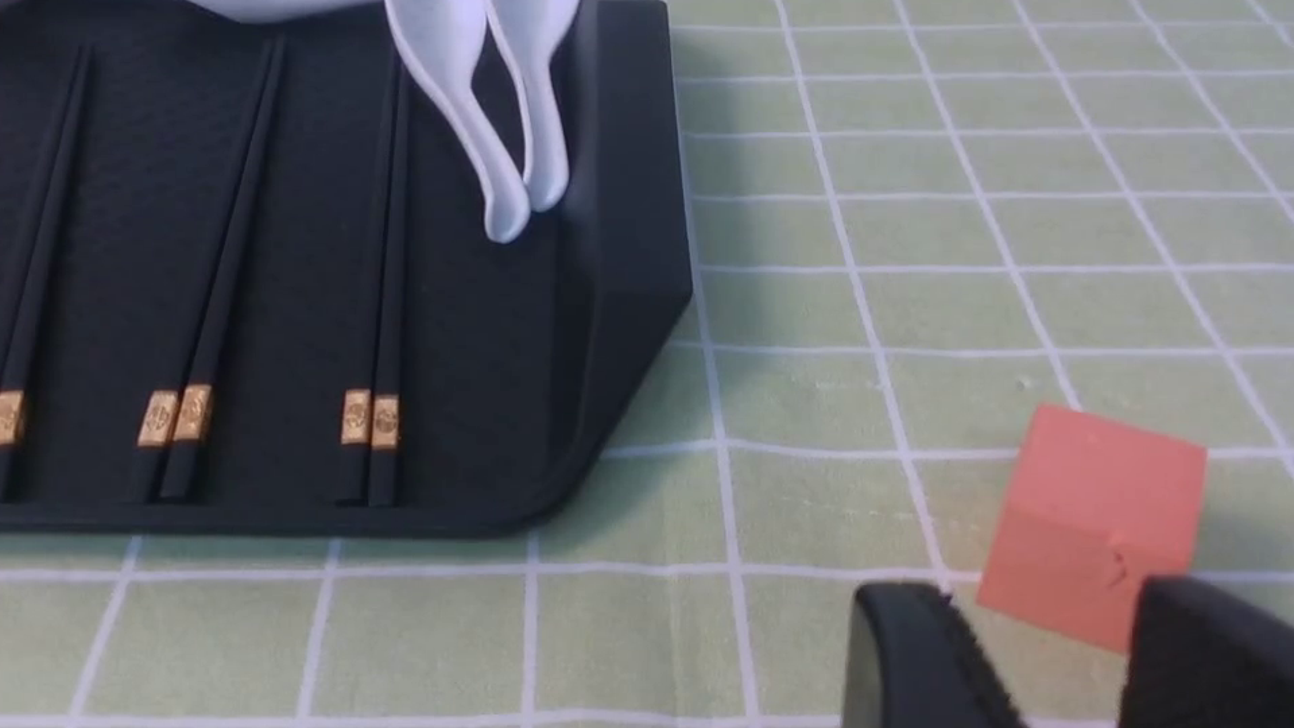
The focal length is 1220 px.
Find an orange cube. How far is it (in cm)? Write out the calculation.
Position in the image: (1093, 519)
Edge pixels: (1066, 637), (1128, 425)
Apparent size = sqrt((1128 - 1066)**2 + (637 - 425)**2) = 221 px
Physical size ~ 5.1 cm
Depth = focal length * physical size / apparent size = 1220 * 5.1 / 221 = 28.2 cm
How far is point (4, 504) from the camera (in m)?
0.308
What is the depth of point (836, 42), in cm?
49.0
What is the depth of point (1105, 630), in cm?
28.0
